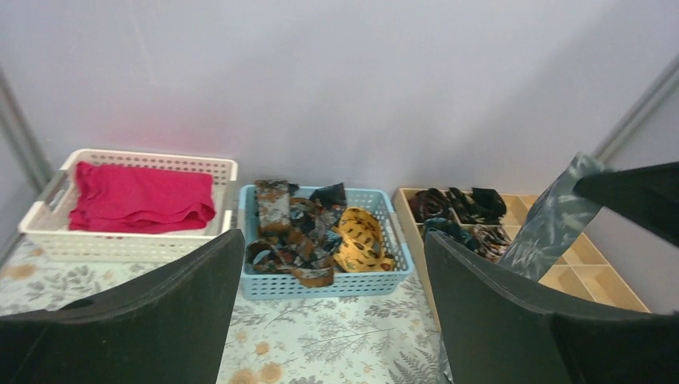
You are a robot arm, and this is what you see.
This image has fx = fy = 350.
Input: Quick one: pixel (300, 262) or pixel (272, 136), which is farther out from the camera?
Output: Pixel (272, 136)
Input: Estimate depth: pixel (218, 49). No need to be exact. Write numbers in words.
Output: Fifty-five centimetres
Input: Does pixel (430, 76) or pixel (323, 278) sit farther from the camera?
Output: Pixel (430, 76)
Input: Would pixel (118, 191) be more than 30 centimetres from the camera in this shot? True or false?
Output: True
